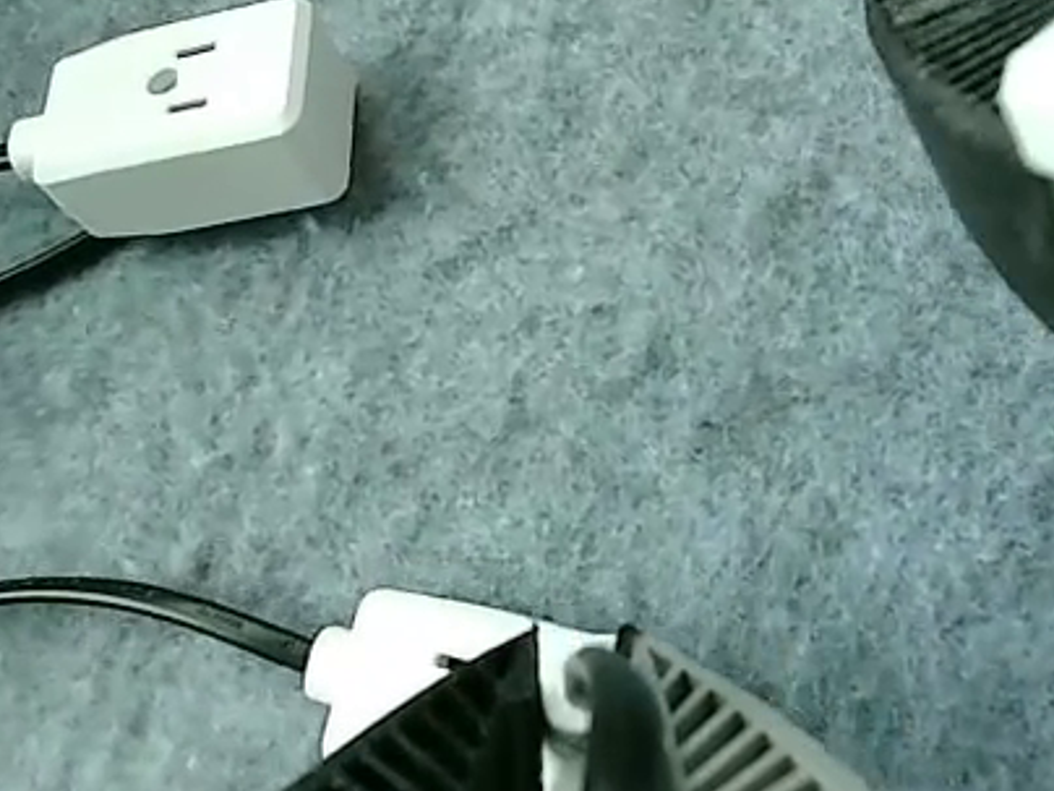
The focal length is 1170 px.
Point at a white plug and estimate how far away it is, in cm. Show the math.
Position in the image: (207, 121)
Opposite edges: (15, 169), (355, 88)
Size in the image = √((355 − 15)² + (169 − 88)²) = 350 px
Real size ≈ 5.8 cm
Distance = focal length × real size / size in the image = 1170 × 5.8 / 350 = 19.4 cm
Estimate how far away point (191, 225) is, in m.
0.20
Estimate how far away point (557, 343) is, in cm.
19.2
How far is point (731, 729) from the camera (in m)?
0.11
